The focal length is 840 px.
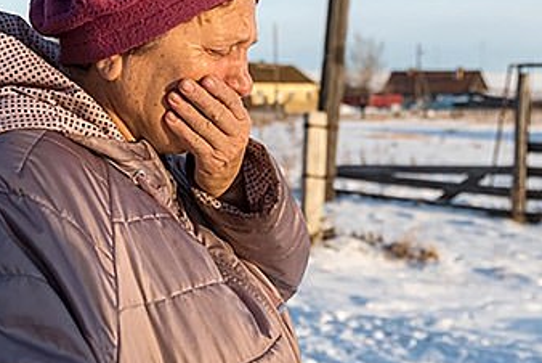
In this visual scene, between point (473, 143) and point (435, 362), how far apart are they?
1840 centimetres

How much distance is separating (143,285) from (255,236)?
49cm

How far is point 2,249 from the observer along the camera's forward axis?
3.82ft

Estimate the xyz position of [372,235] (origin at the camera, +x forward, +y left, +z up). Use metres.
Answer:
(8.24, -0.99, -0.52)

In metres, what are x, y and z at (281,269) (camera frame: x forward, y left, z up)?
(1.86, -0.02, -0.19)

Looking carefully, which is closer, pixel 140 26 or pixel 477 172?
pixel 140 26

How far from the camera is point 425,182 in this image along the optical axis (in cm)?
1074

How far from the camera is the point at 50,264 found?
1188 millimetres

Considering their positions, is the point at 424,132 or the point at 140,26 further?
the point at 424,132

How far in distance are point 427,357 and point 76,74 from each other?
3757 mm

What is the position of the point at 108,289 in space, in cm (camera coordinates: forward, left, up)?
(123, 24, -16)

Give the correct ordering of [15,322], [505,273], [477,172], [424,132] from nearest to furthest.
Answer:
[15,322], [505,273], [477,172], [424,132]

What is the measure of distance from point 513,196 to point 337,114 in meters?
2.20

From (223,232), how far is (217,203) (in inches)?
2.4

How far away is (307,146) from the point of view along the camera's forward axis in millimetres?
7787

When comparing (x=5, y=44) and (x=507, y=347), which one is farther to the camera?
(x=507, y=347)

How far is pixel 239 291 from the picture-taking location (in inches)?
59.5

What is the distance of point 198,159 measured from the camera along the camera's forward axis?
1578 millimetres

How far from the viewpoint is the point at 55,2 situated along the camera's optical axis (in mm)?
1398

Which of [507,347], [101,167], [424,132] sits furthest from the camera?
[424,132]

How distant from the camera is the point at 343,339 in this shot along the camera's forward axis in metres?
5.18

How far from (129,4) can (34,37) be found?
0.21 m

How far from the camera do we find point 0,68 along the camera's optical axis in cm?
136
